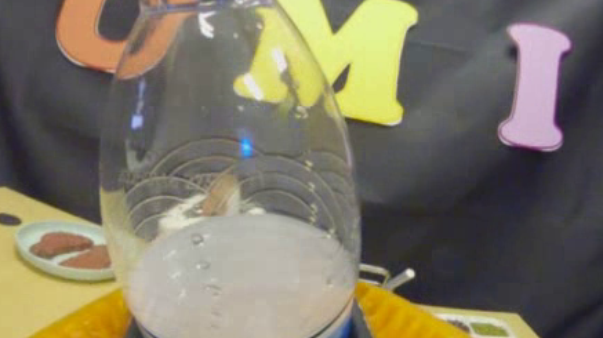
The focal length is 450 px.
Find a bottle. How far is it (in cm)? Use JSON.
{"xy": [224, 148], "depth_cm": 8.7}
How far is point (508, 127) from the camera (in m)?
0.806
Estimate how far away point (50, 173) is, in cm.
98.2
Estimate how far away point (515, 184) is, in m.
0.794
